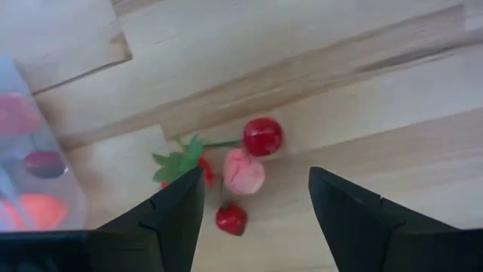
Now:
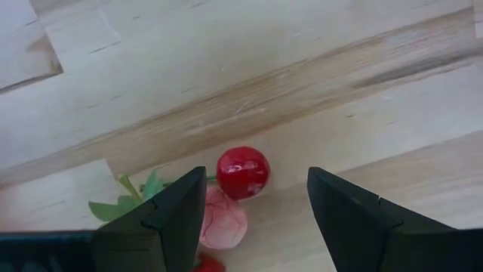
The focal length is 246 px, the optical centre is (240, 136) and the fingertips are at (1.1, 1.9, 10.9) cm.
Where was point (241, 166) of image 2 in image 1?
[261, 134]
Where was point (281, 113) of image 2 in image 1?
[294, 93]
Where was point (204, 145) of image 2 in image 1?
[234, 116]
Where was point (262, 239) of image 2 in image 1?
[277, 192]
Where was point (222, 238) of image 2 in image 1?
[245, 186]
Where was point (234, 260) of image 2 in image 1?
[255, 207]
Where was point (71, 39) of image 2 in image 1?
[141, 33]
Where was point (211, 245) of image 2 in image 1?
[236, 190]
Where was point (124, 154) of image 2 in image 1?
[173, 121]
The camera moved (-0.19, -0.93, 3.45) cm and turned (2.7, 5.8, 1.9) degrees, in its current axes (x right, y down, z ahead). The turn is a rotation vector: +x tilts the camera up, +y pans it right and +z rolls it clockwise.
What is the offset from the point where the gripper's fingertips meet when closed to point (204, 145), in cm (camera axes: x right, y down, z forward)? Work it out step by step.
Same point in image 1: (234, 116)
Lens distortion: small
Without the rotation = (234, 116) rotated by (-2.7, -5.8, -1.9) degrees = (209, 128)
Disparity in y = 128 - 145 = -17 px
Pixels from centre = 128 - 136 = -8 px
Depth = (focal length × move down - pixels from centre × move ahead) / disparity = (246 × (-0.93) - (-8) × 3.45) / (-17) = (-228.78 - (-27.6)) / (-17) = -201.18 / (-17) = 11.8 cm
Right of the camera = (x - centre x) × depth / focal length = (204 - 240) × 11.8 / 246 = -1.7 cm
Down from the camera = (y - centre y) × depth / focal length = (145 - 136) × 11.8 / 246 = 0.4 cm
Offset = (right, down, depth) - fingertips = (-1.7, 0.4, 11.8) - (1.1, 1.9, 10.9) = (-2.8, -1.5, 0.9) cm
Between the fingers? maybe
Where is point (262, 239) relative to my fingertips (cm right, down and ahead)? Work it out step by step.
Same point in image 1: (277, 192)
Lens distortion: small
Without the rotation = (277, 192) rotated by (-2.7, -5.8, -1.9) degrees = (254, 203)
Disparity in y = 203 - 239 = -36 px
Pixels from centre = 203 - 136 = 67 px
Depth = (focal length × move down - pixels from centre × move ahead) / disparity = (246 × (-0.93) - 67 × 3.45) / (-36) = (-228.78 - 231.15) / (-36) = -459.93 / (-36) = 12.8 cm
Right of the camera = (x - centre x) × depth / focal length = (262 - 240) × 12.8 / 246 = 1.1 cm
Down from the camera = (y - centre y) × depth / focal length = (239 - 136) × 12.8 / 246 = 5.4 cm
Offset = (right, down, depth) - fingertips = (1.1, 5.4, 12.8) - (1.1, 1.9, 10.9) = (0.0, 3.5, 1.9) cm
Between the fingers? no
